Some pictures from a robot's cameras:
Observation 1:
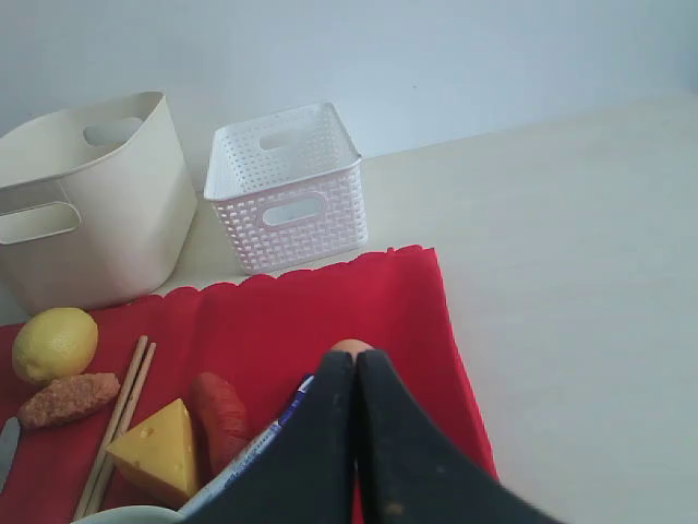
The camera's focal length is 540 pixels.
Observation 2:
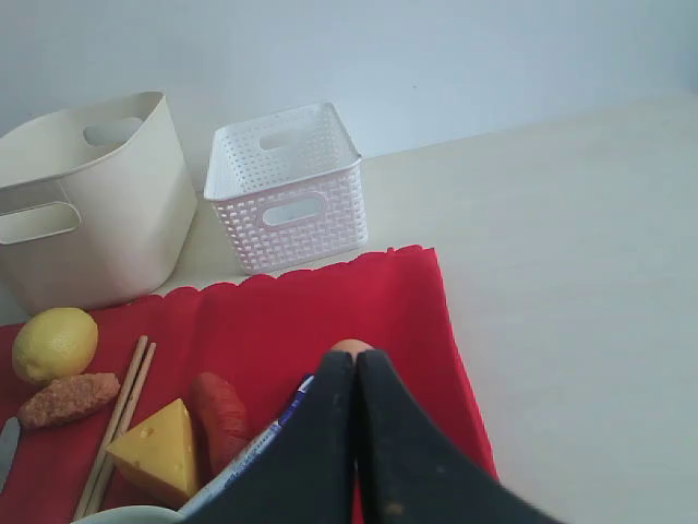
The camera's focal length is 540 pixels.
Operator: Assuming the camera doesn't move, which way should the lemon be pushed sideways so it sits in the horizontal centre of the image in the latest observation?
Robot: right
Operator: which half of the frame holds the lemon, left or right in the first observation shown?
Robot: left
